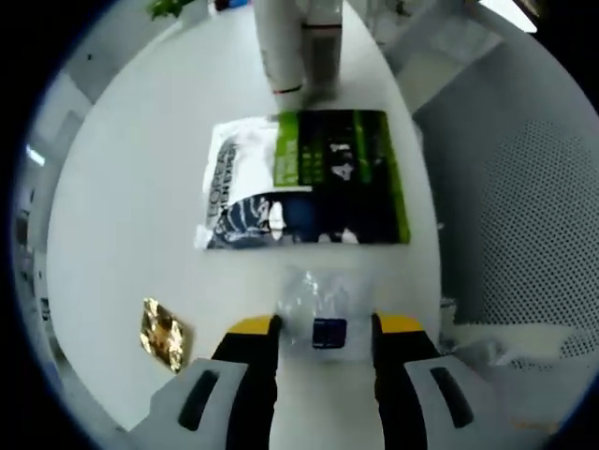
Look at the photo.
The camera sees point 253,321 at a depth of 0.093 m.
Along the camera's viewing axis, point 175,234 is 0.135 m out.
The camera sees point 230,110 at a depth of 0.161 m.
The image puts point 419,213 at a depth of 0.136 m.
Comparing how far point 275,250 and point 161,133 are from the camera, the nearer is point 275,250.
Point 466,325 has a depth from the camera of 0.121 m.
A string stretched from point 175,234 to point 275,250 would measure 0.091 m.
